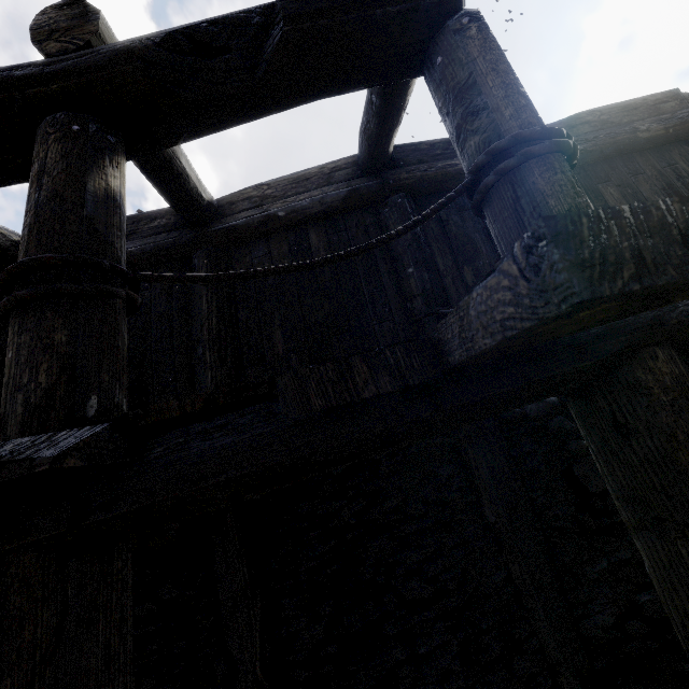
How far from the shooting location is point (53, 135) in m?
1.71

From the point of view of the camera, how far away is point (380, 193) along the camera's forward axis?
4.18 m

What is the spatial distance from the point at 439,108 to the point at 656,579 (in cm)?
251

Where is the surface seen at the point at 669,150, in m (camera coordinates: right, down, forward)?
(4.32, -2.59, 4.59)

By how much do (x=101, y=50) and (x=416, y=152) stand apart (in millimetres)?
3614

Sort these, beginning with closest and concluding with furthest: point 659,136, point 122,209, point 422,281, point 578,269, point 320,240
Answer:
point 578,269 → point 122,209 → point 422,281 → point 320,240 → point 659,136

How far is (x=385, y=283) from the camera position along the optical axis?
12.8 feet

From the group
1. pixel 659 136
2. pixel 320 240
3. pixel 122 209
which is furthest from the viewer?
pixel 659 136

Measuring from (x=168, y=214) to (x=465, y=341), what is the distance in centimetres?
453

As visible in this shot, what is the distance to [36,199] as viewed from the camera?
5.21 feet

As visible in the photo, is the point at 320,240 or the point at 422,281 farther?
the point at 320,240

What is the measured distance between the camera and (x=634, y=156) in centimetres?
456

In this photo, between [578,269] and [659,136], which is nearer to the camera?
[578,269]

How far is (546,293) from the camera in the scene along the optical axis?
543 millimetres

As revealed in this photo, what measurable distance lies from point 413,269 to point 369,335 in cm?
90

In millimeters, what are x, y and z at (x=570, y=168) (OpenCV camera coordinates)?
(1071, -836, 1636)

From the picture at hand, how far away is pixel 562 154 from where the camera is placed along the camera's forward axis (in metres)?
1.68

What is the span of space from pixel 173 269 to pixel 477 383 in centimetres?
385

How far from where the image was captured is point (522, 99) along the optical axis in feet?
5.59

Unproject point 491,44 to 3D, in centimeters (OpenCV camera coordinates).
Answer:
(78, -159, 183)

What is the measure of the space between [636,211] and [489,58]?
71.9 inches

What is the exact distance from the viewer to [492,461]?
10.6ft

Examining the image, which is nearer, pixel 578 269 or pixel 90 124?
pixel 578 269
